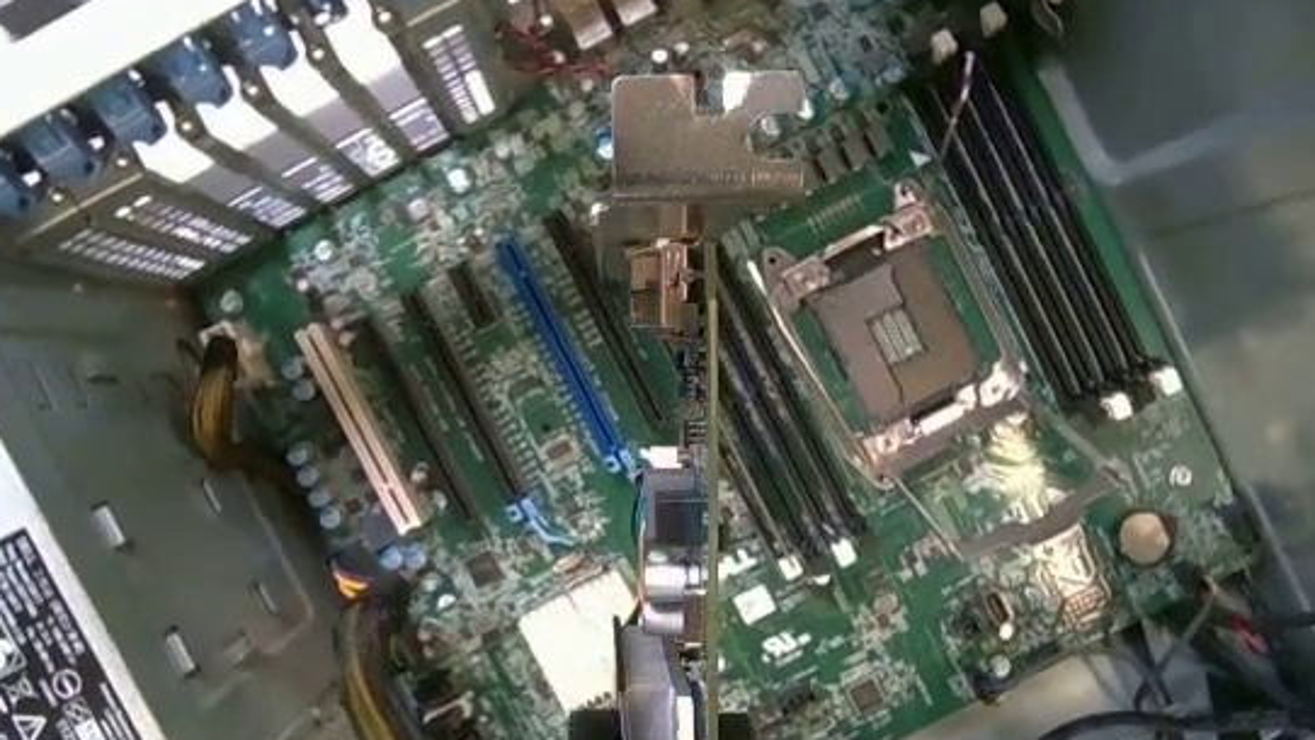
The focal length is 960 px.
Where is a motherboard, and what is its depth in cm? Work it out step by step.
Position in the image: (971, 469)
Opposite edges: (381, 565), (1093, 194)
Size in the image = √((1093 − 381)² + (565 − 194)²) = 803 px
Real size ≈ 30.4 cm
Depth = focal length × real size ÷ size in the image = 960 × 30.4 ÷ 803 = 36.3 cm
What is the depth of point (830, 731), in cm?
37.4
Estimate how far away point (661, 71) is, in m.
0.357
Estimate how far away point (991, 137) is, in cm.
35.5
